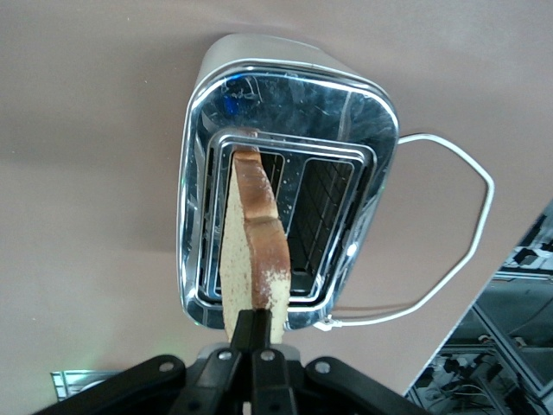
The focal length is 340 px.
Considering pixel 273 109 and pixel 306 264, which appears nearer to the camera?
pixel 273 109

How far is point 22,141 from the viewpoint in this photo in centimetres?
37.1

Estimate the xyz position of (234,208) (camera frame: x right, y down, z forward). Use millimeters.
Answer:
(-25, 0, 191)

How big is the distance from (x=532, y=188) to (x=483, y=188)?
85 millimetres

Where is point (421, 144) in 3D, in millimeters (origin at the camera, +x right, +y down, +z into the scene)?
(190, -85, 444)

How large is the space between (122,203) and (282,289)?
346mm

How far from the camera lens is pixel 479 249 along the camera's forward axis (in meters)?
0.571

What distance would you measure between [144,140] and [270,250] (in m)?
0.298

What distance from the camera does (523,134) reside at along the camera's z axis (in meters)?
0.457

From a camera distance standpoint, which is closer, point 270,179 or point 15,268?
point 270,179

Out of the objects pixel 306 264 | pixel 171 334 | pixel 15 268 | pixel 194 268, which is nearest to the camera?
pixel 194 268

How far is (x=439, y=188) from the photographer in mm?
488

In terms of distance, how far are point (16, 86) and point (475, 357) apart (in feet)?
8.074

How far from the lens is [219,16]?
33.3 cm

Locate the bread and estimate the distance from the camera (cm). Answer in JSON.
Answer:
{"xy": [254, 233], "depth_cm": 16.1}

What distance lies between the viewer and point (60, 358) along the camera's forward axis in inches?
22.80

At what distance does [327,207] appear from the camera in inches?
11.49

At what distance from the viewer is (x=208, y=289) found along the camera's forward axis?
0.961 ft
